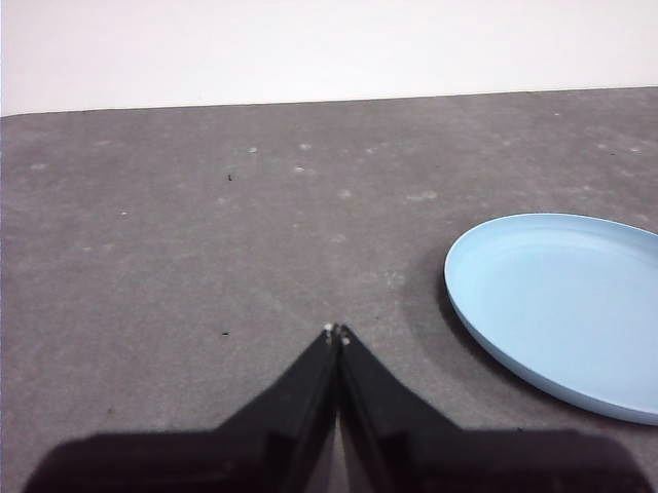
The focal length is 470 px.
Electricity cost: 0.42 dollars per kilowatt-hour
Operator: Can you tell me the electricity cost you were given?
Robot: The electricity cost is 0.42 dollars per kilowatt-hour.
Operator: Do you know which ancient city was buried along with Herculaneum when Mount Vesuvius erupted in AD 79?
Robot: Pompeii was buried along with Herculaneum in that eruption.
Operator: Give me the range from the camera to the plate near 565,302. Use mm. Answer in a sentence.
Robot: The distance from the camera to the plate near 565,302 is 320 millimeters.
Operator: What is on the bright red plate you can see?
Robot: The plate is light blue, and nothing is visible on it.
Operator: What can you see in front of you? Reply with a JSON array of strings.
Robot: ["light blue plate", "grey-brown speckled surface", "white wall or background", "dark gripper fingers"]
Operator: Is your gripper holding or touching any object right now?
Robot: No, it's empty.
